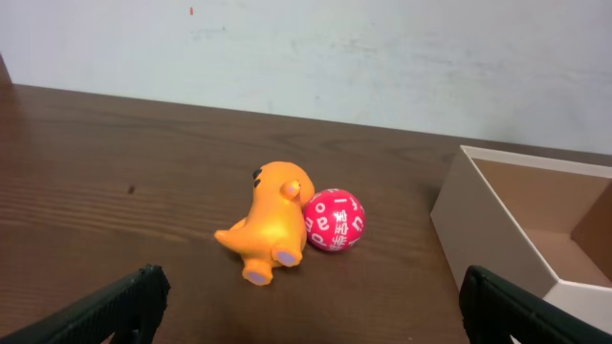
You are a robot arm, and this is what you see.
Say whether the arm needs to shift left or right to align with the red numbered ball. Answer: right
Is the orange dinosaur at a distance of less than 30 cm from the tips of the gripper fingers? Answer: yes
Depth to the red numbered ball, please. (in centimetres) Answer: 29.2 cm
